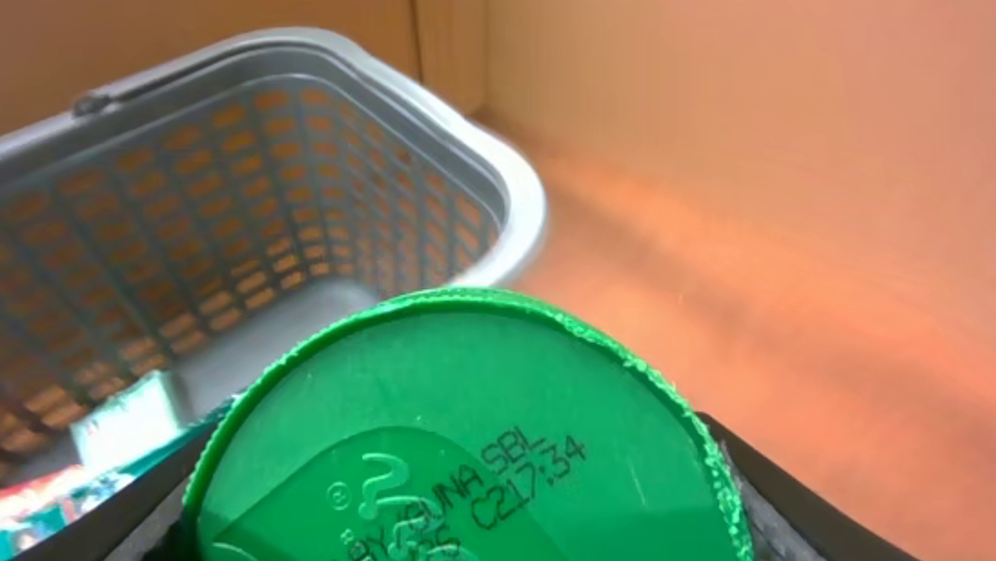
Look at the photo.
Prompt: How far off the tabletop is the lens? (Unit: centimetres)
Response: 49.4

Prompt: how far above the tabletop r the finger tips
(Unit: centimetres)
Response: 40.2

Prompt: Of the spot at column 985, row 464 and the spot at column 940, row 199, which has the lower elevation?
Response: spot at column 985, row 464

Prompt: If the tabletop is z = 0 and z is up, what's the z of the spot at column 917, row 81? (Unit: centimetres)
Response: 23.8

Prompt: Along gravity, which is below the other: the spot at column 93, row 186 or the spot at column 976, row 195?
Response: spot at column 976, row 195

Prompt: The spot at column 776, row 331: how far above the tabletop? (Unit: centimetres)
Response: 0.0

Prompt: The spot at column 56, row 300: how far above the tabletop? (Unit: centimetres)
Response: 17.3

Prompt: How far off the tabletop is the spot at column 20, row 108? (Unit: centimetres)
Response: 26.7

